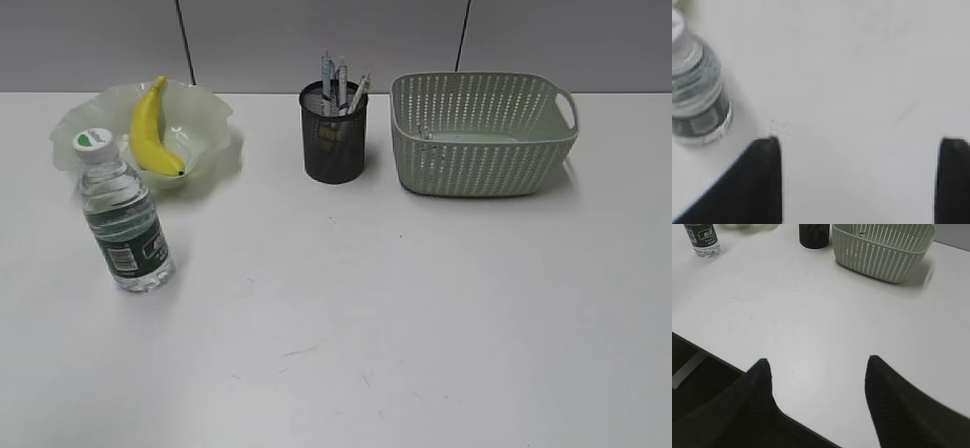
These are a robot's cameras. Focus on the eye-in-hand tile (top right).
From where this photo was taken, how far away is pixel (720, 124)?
About 0.487 m from the camera.

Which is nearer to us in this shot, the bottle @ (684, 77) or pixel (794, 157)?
The bottle @ (684, 77), I think.

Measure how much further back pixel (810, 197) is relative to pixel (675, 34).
Around 0.132 m deeper.

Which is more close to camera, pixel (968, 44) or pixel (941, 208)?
Pixel (941, 208), it seems.

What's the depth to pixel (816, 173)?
Around 0.504 m.

